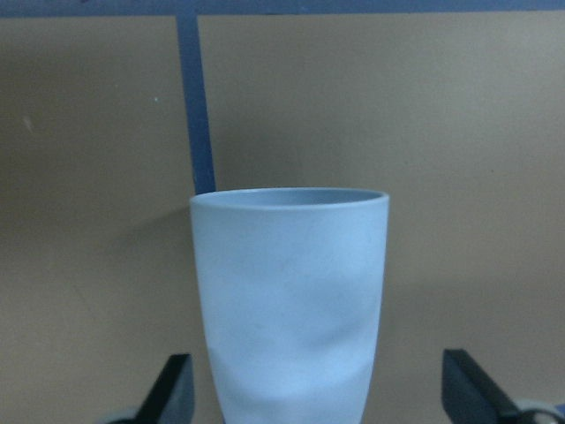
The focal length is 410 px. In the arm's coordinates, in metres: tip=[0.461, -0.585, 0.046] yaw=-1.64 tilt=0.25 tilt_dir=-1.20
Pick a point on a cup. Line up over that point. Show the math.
Cup: at (291, 258)
Where the gripper would land: (314, 360)
Offset right in the image ≈ -0.012 m
Offset up in the image ≈ 0.042 m
Image right, in the arm's axes = (cos(yaw), sin(yaw)) = (cos(-1.64), sin(-1.64)) = (-0.069, -0.998)
Image up, in the arm's axes = (-sin(yaw), cos(yaw)) = (0.998, -0.069)
Move = offset right × image right + offset up × image up = -0.012 × (-0.069, -0.998) + 0.042 × (0.998, -0.069) = (0.043, 0.009) m
Target = tip + move = (0.461, -0.585) + (0.043, 0.009) = (0.504, -0.576) m
Length of the move = √(0.043² + 0.009²) = 0.044 m
Already lined up (within 0.02 m)? 0.044 ≥ 0.02, so no
